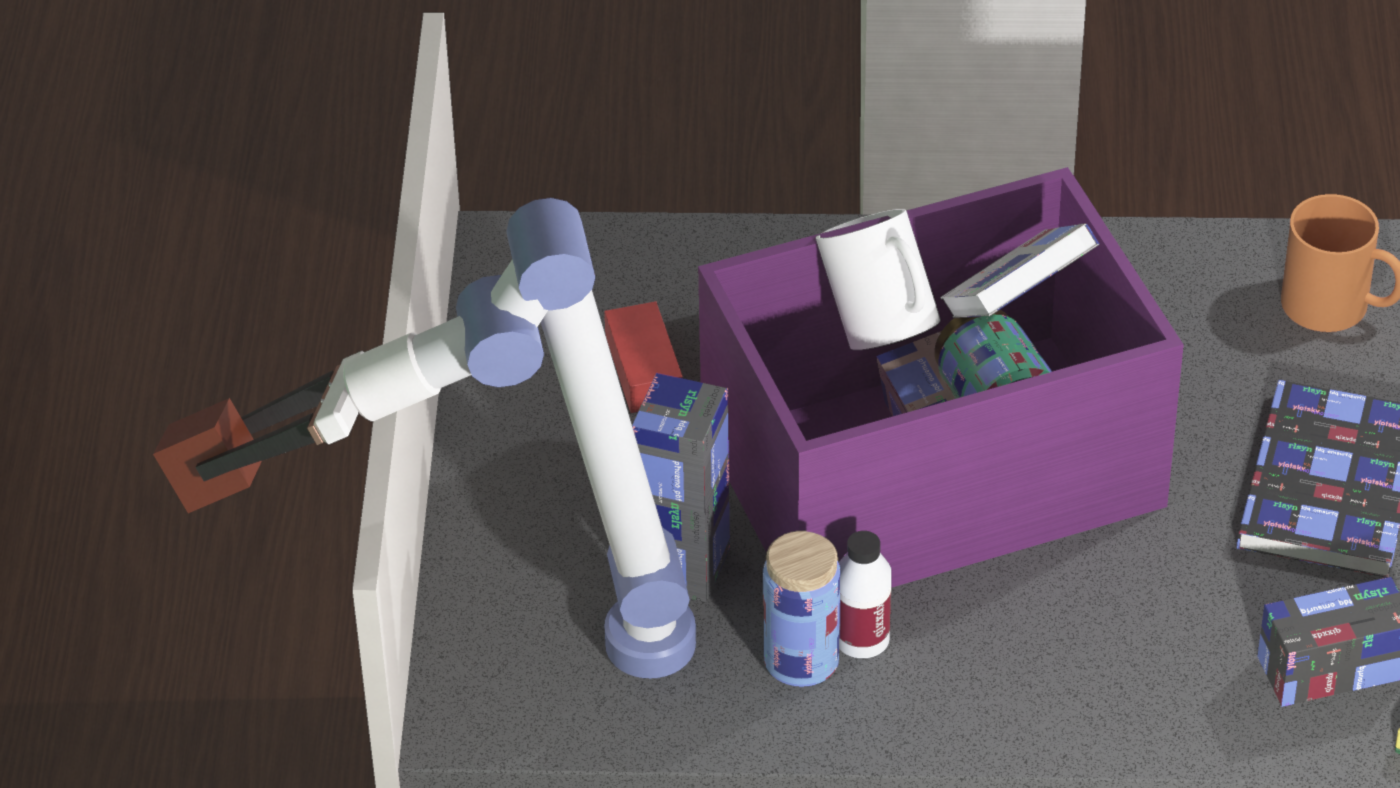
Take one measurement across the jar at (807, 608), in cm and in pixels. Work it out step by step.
Real span ≈ 6.8 cm
Opposite edges: (764, 608), (839, 608)
Span in the image = 839 − 764 = 75 px
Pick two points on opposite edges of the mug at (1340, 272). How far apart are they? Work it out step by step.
Real span ≈ 13.5 cm
Opposite edges: (1340, 195), (1340, 330)
Span in the image = 330 − 195 = 135 px
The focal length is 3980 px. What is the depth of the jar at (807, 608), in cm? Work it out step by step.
Distance = focal length × real span ÷ span in the image = 3980 × 6.8 ÷ 75 = 360.9 cm
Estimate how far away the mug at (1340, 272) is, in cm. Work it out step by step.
Distance = focal length × real span ÷ span in the image = 3980 × 13.5 ÷ 135 = 398.0 cm
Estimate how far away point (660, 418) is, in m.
3.606
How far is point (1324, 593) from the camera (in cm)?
363.8
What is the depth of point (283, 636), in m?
4.769
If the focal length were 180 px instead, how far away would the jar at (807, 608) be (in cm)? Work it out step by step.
Distance = focal length × real span ÷ span in the image = 180 × 6.8 ÷ 75 = 16.3 cm
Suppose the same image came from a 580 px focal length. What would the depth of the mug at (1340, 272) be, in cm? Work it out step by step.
Distance = focal length × real span ÷ span in the image = 580 × 13.5 ÷ 135 = 58.0 cm
